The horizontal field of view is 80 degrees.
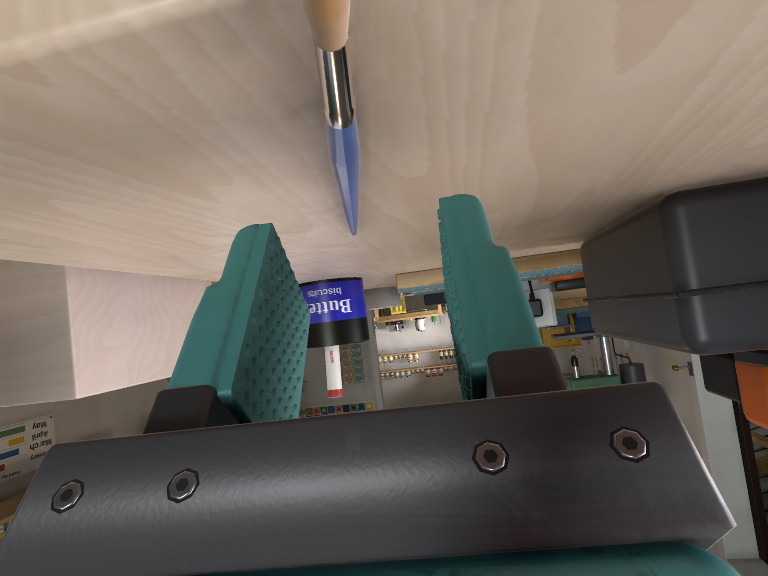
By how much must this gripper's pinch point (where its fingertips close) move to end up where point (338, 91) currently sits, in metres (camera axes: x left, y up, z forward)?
(0.004, 0.031, -0.042)

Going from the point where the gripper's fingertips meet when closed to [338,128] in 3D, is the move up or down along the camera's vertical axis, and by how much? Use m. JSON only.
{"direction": "up", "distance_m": 0.030}

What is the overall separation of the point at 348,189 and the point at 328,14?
0.301 feet

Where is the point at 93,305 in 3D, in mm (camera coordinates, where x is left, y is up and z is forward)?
(234, -14, 366)

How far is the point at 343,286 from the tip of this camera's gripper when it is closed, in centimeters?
41.2

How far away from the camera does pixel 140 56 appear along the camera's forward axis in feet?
0.28

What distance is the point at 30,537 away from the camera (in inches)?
2.47

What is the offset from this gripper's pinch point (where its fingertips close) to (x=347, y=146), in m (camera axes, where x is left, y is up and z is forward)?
(0.005, 0.029, -0.014)

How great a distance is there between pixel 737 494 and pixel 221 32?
2.52 meters

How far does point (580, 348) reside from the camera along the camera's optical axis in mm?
4011

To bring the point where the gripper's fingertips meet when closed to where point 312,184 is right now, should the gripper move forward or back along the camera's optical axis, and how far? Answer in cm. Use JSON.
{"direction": "forward", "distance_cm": 4.2}

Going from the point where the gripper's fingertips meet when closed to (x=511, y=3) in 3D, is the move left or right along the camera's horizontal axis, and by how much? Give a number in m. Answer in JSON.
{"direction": "right", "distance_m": 0.028}

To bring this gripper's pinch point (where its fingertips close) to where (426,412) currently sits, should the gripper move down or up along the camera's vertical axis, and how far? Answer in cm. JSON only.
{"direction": "down", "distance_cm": 2.6}

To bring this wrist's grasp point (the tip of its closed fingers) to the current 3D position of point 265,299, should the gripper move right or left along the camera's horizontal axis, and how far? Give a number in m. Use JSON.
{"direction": "left", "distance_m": 0.023}

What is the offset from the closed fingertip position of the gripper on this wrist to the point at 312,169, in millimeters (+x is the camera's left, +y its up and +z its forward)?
(20, 33, 26)

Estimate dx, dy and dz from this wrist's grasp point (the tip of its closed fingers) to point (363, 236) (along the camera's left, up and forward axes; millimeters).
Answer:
(8, 26, 163)

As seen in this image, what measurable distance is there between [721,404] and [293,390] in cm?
234.9

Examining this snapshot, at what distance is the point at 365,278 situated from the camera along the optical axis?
0.59 metres

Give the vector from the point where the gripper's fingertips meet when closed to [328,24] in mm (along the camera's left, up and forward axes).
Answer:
(3, 32, -64)

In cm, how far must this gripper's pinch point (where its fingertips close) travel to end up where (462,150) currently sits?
5.7
